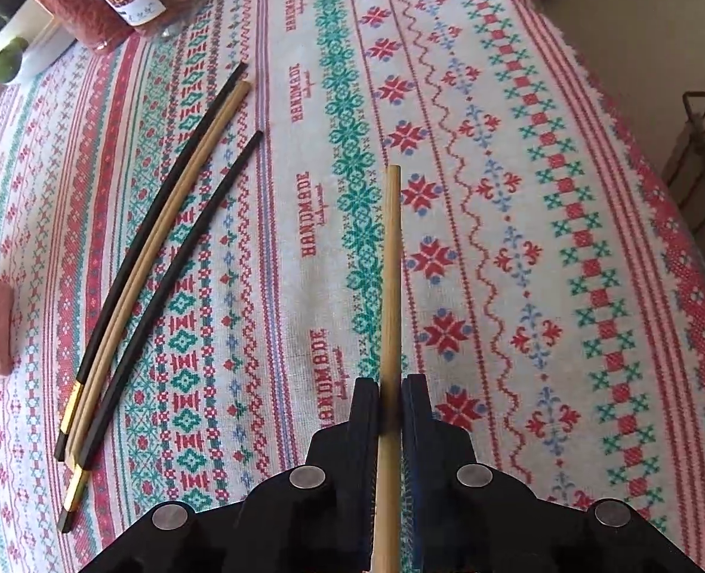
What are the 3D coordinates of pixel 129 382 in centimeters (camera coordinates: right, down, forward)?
(-11.1, 4.8, 19.6)

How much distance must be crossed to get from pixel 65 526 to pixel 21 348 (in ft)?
0.396

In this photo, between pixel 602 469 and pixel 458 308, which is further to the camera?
pixel 458 308

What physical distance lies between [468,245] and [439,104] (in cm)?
6.9

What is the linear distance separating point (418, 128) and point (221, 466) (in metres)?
0.167

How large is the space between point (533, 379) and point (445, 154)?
9.5 centimetres

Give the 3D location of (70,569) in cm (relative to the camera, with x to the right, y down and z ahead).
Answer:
(-17.4, 17.0, 18.3)

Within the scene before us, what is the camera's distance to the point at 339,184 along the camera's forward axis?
185 mm

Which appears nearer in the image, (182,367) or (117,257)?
(182,367)

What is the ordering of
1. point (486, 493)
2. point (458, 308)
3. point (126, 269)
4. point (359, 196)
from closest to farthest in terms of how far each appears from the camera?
point (486, 493), point (458, 308), point (359, 196), point (126, 269)

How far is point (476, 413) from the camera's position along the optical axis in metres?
0.143

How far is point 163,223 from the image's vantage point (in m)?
0.209

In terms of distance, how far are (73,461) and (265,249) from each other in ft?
0.530

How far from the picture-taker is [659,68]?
446 millimetres

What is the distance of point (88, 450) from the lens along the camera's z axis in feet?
0.625

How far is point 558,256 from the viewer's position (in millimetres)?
146

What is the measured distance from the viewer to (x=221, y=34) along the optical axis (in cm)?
24.3

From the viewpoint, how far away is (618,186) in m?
0.144

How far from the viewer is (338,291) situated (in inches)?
6.80

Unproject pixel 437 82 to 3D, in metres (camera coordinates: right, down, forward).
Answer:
(0.037, -0.093, 0.183)

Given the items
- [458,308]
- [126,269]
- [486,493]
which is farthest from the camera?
[126,269]

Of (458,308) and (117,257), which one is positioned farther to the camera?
(117,257)

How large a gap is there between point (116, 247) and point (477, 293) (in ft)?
0.630
